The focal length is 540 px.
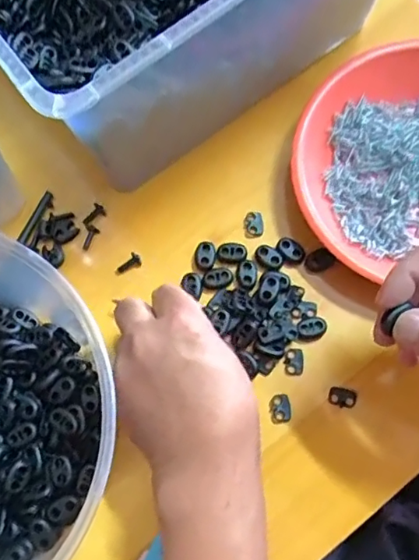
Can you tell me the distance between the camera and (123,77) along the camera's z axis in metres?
0.282

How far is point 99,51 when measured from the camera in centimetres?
38.8

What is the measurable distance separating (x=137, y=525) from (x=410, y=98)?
0.371 m

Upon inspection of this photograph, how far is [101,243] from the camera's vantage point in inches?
21.04

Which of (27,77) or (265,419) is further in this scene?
(265,419)

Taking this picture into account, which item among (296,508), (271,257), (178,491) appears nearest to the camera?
(178,491)

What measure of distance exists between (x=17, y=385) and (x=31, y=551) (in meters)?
0.106

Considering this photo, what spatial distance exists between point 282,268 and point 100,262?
20.4cm

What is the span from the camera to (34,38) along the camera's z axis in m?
0.410

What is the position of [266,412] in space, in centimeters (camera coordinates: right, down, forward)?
(3.9, 9.1, 36.0)

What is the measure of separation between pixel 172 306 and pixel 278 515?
15.7cm

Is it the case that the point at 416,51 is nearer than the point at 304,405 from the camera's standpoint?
No

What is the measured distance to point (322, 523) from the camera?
1.110ft

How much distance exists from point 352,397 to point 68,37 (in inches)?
13.14

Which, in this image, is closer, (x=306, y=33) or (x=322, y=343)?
(x=322, y=343)

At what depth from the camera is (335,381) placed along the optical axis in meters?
0.367

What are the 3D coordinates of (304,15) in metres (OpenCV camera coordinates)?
(0.067, -0.183, 0.399)

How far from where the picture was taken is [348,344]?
14.66 inches

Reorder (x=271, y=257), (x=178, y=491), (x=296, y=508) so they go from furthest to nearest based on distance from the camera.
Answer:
(x=271, y=257) → (x=296, y=508) → (x=178, y=491)

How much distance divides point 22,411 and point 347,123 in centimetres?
30.9

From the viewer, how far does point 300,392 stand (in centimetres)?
36.4

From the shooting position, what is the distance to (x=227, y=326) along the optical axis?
1.218 ft

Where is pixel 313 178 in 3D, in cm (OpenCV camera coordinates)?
(7.5, -7.2, 39.6)
